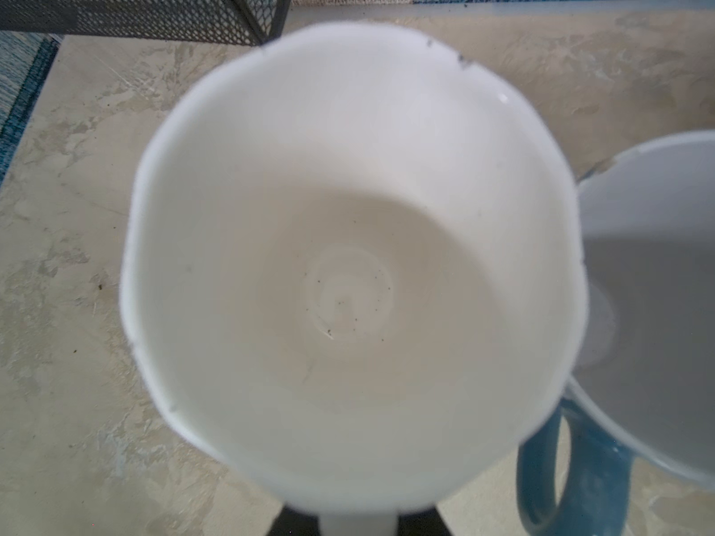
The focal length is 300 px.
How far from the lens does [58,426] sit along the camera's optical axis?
0.799 ft

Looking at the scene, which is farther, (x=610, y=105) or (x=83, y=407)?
(x=83, y=407)

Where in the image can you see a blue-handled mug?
(701, 302)

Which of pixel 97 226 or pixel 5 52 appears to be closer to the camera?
pixel 97 226

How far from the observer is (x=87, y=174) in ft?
0.964

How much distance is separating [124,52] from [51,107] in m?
0.102

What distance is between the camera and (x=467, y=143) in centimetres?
6.2

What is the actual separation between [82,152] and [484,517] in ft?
1.442

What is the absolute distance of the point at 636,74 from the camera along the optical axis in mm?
189

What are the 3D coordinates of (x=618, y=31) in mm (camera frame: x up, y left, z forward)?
(145, -172, 197)

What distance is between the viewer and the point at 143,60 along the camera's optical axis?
1.007ft

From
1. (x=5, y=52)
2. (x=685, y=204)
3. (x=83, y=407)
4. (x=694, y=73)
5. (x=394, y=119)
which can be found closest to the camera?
(x=394, y=119)

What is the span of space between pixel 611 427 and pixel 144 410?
27.7cm

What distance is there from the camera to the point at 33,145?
323 mm

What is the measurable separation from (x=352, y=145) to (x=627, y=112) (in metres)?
0.215

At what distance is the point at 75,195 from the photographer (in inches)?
11.49

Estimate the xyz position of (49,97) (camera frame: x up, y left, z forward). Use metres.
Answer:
(0.176, 0.341, 0.333)

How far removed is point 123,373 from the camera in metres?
0.238
